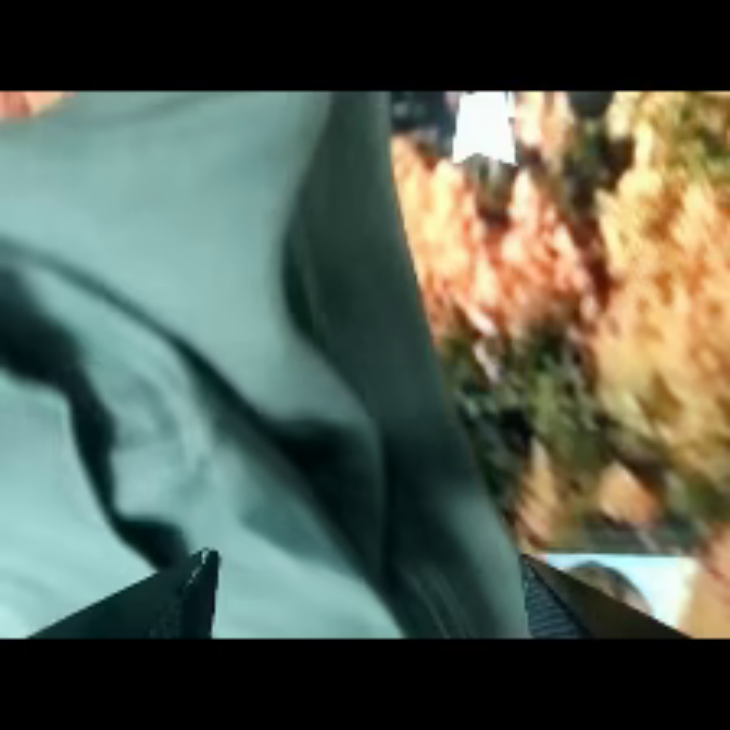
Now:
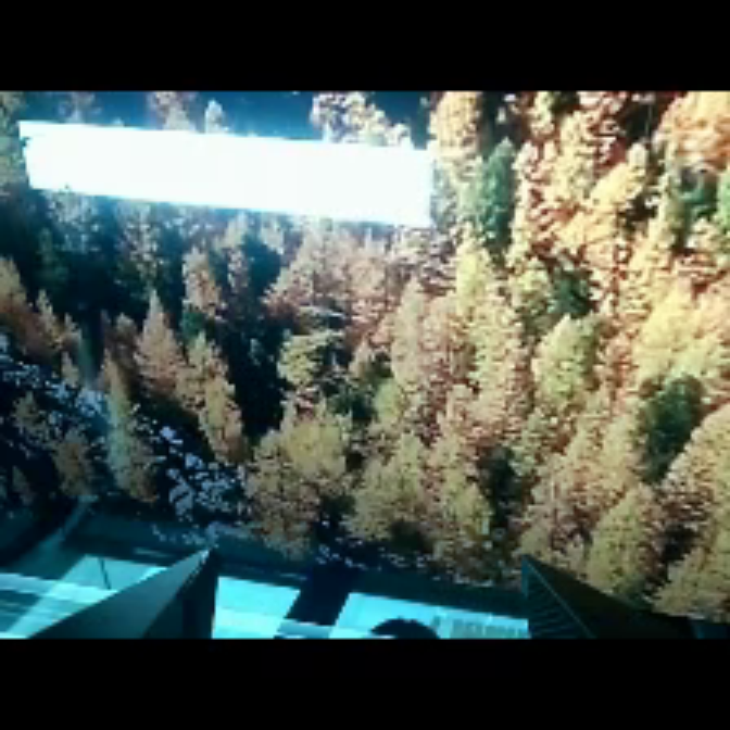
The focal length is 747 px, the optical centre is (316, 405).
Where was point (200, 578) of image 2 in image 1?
on the gripper
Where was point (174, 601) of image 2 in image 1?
on the gripper
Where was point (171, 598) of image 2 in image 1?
on the gripper
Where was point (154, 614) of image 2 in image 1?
on the gripper
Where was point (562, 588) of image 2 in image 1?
on the gripper
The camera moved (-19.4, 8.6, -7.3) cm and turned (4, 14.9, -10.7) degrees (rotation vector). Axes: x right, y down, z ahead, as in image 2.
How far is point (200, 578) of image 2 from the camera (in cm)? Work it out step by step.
In image 1: it moves with the camera, so can't triangulate
Depth by eye ≈ 17.9 cm
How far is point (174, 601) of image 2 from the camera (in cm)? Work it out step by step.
In image 1: it moves with the camera, so can't triangulate
Depth by eye ≈ 16.1 cm
